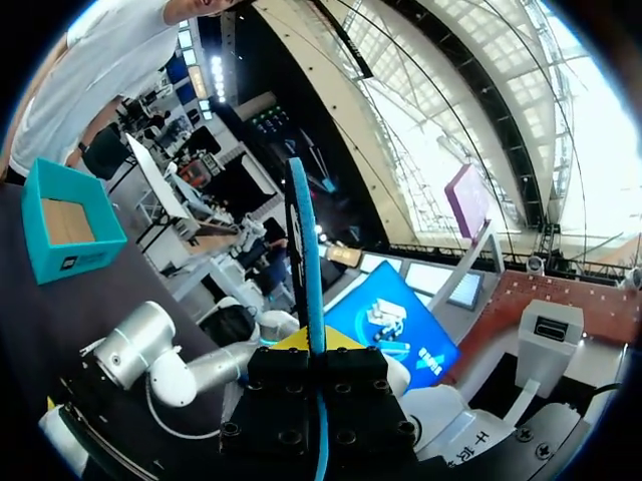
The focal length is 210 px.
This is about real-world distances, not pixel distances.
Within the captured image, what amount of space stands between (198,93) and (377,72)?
18.832 feet

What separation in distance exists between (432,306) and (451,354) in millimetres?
553

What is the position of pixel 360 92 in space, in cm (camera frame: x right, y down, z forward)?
(127.6, -471.4, 521.2)

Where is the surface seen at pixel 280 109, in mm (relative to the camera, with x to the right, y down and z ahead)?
(-1326, -4645, 6099)

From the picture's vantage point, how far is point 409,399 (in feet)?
1.314

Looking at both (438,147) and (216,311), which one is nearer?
(216,311)

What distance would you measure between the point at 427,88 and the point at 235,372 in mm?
6290

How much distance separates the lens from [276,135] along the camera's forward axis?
20.488ft

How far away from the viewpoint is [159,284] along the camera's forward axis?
761mm

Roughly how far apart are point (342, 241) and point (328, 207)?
1.150m

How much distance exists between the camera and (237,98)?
563.8 centimetres

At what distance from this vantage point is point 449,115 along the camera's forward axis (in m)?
3.855

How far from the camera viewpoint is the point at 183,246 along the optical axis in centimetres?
211.1

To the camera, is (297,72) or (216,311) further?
(297,72)

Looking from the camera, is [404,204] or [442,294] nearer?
[442,294]

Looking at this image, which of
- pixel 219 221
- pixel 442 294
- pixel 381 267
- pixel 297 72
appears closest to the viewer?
pixel 381 267

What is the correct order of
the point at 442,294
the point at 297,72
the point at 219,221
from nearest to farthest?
the point at 442,294 < the point at 219,221 < the point at 297,72

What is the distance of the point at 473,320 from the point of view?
1.922 m

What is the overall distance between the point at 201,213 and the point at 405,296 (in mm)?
3358

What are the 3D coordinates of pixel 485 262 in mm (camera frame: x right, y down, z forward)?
(3114, 310, 3089)

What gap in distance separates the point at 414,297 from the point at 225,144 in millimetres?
7075

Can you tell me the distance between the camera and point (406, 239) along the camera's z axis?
6394 millimetres

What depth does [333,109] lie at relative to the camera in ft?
18.055
